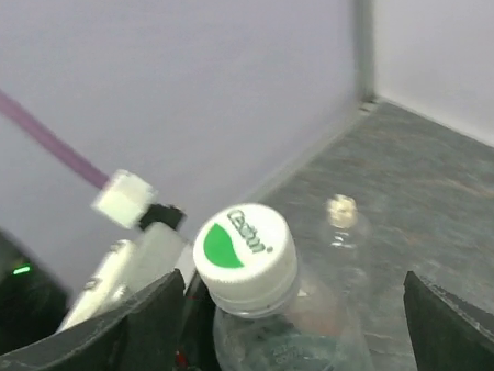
Query: Operator question: is the green label located at (x=220, y=251) to the gripper's left in this view?
[a] No [b] Yes
Result: b
